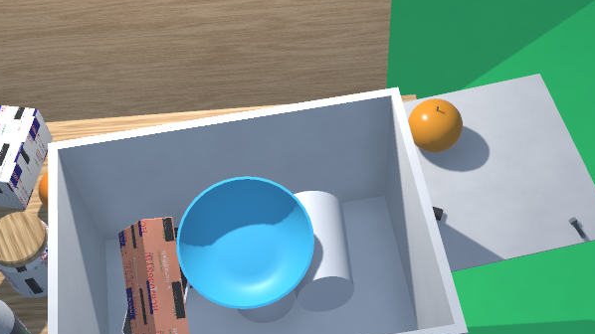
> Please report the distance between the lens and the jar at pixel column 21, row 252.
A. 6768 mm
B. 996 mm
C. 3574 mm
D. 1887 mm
B
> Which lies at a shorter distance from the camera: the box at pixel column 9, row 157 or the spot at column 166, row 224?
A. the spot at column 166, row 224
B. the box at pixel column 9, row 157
A
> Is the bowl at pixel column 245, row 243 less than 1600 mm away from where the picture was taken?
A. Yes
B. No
A
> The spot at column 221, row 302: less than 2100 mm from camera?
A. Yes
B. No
A
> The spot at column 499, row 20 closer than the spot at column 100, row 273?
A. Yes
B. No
B
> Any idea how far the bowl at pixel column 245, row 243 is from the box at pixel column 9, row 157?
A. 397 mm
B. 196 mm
A
